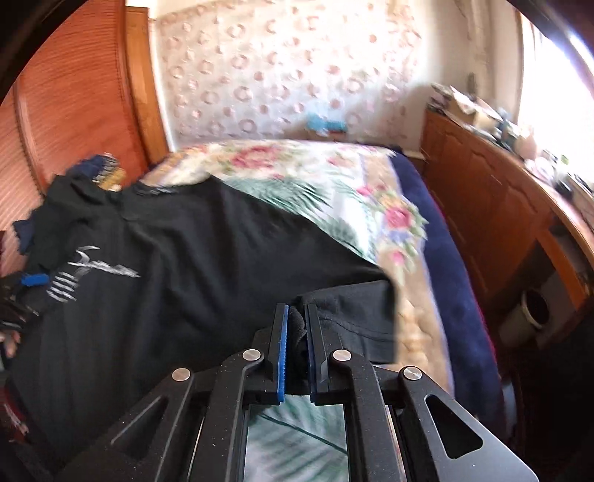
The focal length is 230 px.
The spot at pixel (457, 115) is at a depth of 42 inches.
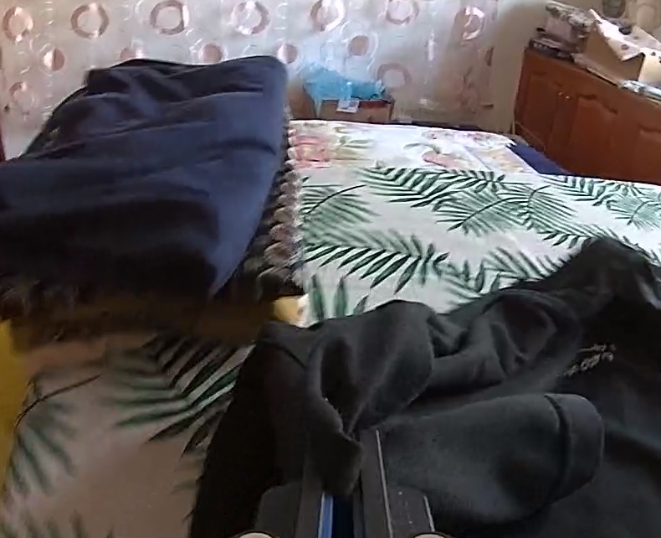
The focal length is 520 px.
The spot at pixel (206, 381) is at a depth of 9 inches.
